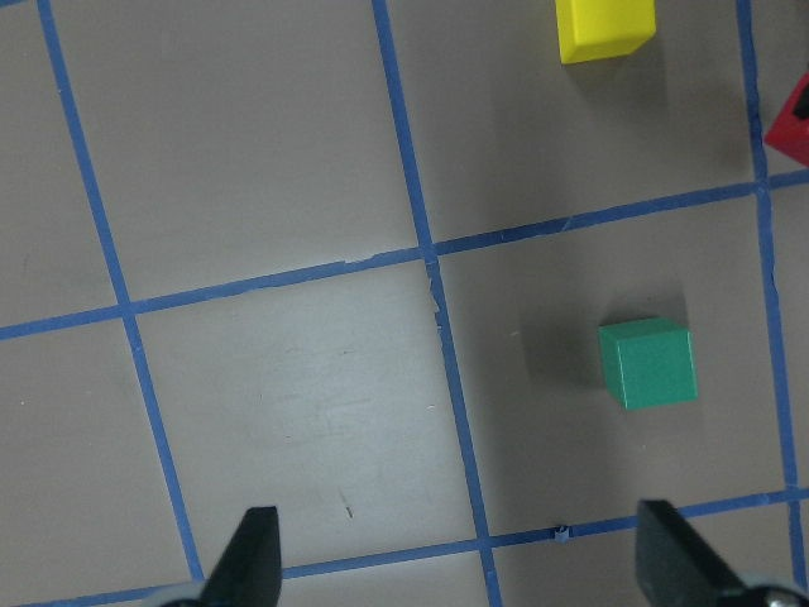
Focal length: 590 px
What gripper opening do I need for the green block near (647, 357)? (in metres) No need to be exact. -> 0.06 metres wide.
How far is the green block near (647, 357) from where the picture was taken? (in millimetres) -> Roughly 390 millimetres from the viewpoint.
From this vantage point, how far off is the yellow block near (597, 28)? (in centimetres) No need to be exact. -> Maybe 36 centimetres.
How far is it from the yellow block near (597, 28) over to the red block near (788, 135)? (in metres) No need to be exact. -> Approximately 0.13 metres.
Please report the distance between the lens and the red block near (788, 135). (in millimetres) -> I'd say 356 millimetres.
